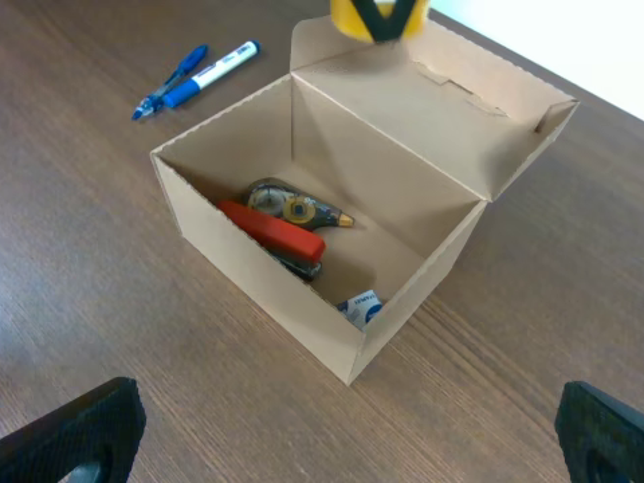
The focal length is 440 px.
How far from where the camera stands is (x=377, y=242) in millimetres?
388

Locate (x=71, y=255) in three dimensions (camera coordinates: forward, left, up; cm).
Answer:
(37.1, 20.5, -1.2)

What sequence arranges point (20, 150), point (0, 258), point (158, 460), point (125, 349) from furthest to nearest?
point (20, 150) → point (0, 258) → point (125, 349) → point (158, 460)

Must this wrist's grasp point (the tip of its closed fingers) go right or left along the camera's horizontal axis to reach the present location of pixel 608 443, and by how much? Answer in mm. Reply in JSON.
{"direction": "right", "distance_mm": 45}

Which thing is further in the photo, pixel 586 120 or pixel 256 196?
pixel 586 120

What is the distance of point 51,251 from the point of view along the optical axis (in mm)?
373

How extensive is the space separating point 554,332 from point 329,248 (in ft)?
0.659

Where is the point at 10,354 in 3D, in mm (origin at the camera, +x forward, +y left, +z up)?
(325, 222, -81)

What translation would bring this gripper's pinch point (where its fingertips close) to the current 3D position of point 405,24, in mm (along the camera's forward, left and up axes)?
(133, -38, 150)

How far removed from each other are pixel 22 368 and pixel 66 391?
38 mm

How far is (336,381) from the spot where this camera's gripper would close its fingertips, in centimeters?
23.5

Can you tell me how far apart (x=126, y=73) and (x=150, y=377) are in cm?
35.5

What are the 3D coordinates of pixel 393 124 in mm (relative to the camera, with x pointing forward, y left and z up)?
(335, -56, 91)

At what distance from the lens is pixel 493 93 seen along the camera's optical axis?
0.381 meters

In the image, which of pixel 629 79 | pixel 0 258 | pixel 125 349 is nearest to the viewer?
pixel 125 349

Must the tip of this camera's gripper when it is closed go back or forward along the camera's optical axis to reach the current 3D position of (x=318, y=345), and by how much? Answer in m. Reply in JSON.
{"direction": "forward", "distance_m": 0.216}

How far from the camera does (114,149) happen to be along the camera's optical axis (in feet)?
1.438

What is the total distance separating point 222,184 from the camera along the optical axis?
1.226 feet

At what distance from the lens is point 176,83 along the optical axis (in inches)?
19.49

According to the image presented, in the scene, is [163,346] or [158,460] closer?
[158,460]

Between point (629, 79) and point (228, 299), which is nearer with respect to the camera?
point (228, 299)

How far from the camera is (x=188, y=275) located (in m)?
0.364

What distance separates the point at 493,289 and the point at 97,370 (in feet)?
1.034

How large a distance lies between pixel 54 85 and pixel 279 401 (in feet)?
1.385

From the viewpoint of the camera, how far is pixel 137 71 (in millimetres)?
506

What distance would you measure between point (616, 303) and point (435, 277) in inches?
7.19

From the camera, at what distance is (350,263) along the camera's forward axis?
374mm
